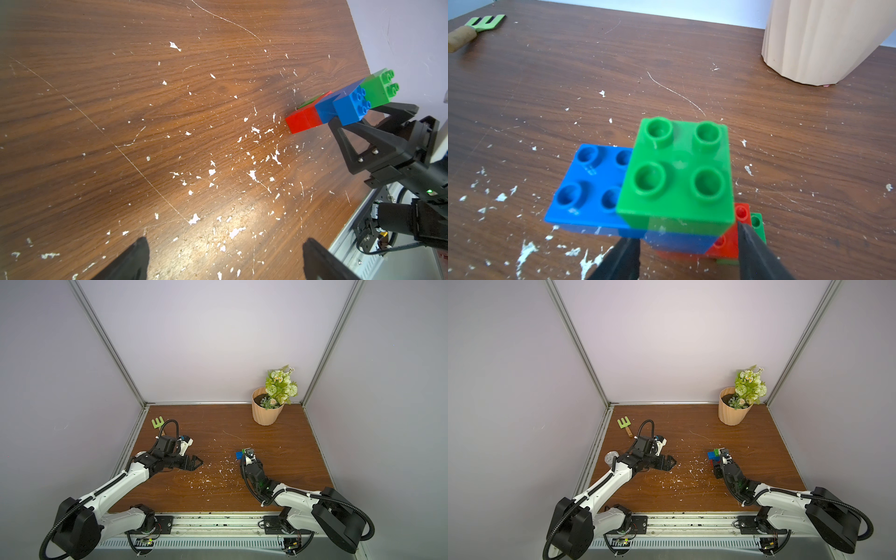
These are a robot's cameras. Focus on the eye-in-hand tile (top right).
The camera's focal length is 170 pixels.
depth at the oblong blue head brick at <589, 185>: 2.8 inches.
point <837, 109> vs point <784, 74> nearer camera: Point <837, 109>.
viewer distance to point <575, 125>: 10.0 inches.
point <616, 72> vs point <524, 49> closest: Point <616, 72>.
depth of point <701, 52>: 13.9 inches.
